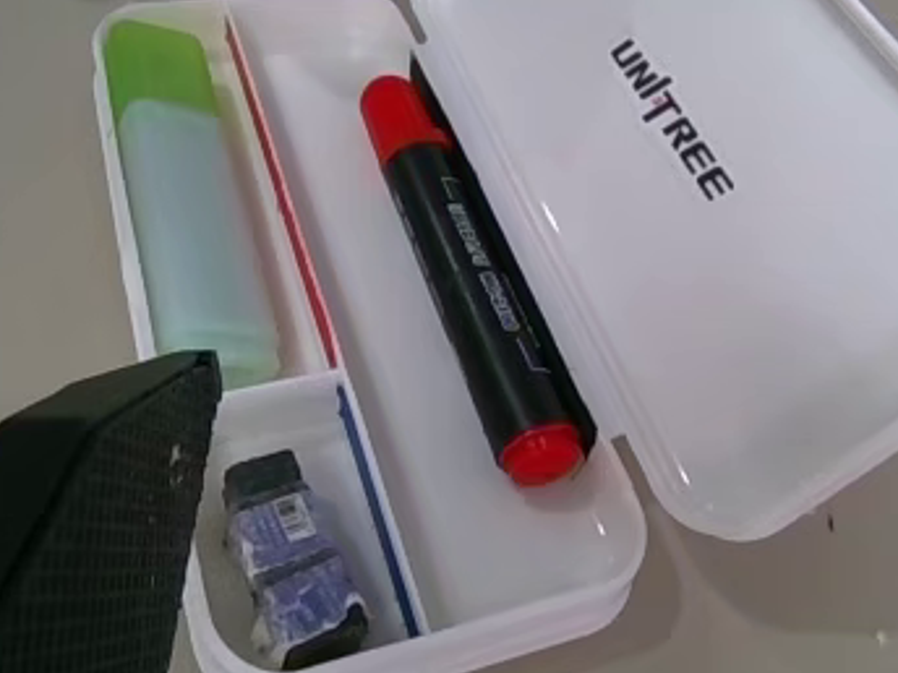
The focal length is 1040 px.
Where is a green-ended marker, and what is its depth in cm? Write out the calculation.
Pixel: (204, 285)
Endpoints: (131, 216), (237, 190)
Apparent size = sqrt((237 - 131)^2 + (216 - 190)^2) = 109 px
Real size ≈ 2.6 cm
Distance = focal length * real size / apparent size = 1040 * 2.6 / 109 = 24.8 cm
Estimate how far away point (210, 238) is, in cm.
23.5
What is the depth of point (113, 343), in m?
0.24
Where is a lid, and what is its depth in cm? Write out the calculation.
Pixel: (745, 202)
Endpoints: (541, 305), (869, 10)
Apparent size = sqrt((869 - 541)^2 + (305 - 10)^2) = 441 px
Real size ≈ 9.3 cm
Distance = focal length * real size / apparent size = 1040 * 9.3 / 441 = 21.9 cm
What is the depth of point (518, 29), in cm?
27.5
